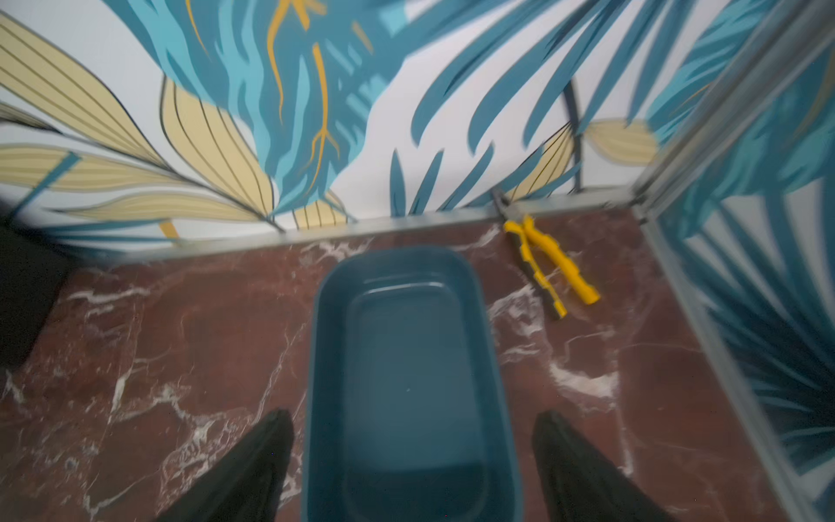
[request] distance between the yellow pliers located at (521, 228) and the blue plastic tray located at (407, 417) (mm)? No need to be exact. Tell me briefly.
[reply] Best guess: 241 millimeters.
